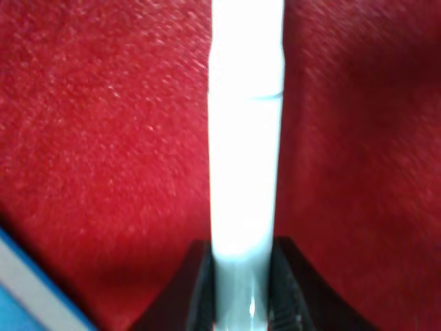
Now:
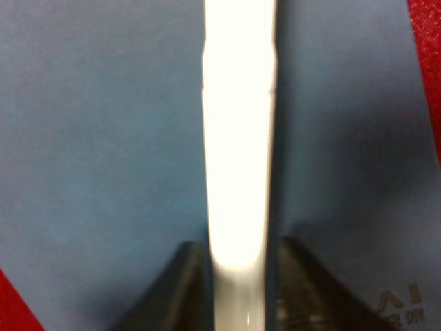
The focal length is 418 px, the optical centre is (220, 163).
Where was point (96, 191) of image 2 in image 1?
out of view
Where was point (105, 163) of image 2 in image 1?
out of view
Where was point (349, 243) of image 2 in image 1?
out of view
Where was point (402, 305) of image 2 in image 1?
out of view
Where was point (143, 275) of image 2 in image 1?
out of view
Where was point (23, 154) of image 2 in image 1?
out of view
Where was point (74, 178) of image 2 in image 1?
out of view
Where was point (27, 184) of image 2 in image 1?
out of view
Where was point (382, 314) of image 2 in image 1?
out of view
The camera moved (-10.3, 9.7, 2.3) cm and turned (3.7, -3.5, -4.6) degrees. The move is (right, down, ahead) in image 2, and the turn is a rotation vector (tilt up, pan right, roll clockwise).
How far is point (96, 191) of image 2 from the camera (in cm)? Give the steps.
In image 1: out of view, so can't triangulate
Depth ≈ 13.8 cm
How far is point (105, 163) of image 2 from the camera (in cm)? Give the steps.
In image 1: out of view, so can't triangulate
Depth ≈ 13.4 cm
